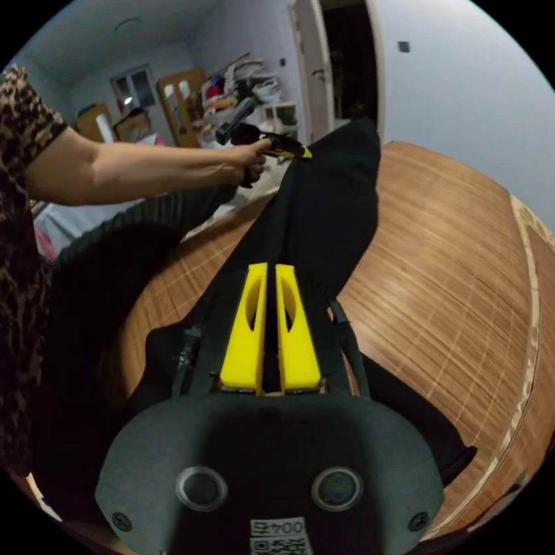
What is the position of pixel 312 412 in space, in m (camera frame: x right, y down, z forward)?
(0.011, 0.040, 0.047)

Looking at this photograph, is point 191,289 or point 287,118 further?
point 287,118

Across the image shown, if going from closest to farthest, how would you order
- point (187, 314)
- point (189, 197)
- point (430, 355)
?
point (430, 355), point (187, 314), point (189, 197)

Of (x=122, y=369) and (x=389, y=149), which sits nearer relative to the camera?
(x=122, y=369)

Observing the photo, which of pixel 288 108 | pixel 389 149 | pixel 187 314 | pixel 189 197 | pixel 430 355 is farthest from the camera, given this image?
pixel 288 108

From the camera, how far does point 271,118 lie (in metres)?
2.053

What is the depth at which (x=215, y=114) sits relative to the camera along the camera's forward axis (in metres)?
1.899

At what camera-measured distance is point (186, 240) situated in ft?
1.637

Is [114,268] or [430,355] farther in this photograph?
[114,268]

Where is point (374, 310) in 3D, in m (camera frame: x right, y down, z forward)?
(0.167, 0.058, 0.295)

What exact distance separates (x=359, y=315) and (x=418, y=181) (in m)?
0.665

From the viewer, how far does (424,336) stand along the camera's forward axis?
24.8cm

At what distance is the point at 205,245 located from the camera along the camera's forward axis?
1.539ft

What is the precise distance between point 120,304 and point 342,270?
1.631 ft

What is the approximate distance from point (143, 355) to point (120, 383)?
0.088 m

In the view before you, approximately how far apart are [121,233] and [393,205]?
758 millimetres

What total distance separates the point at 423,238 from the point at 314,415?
0.505m

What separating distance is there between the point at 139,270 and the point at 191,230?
0.212m

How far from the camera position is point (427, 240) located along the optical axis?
0.372 metres

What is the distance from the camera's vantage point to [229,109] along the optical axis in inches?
75.62

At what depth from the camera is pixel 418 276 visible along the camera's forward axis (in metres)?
0.320

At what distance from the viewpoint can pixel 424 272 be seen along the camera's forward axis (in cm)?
32.1

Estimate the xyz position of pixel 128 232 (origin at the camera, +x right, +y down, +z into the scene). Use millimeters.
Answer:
(-380, -113, 379)
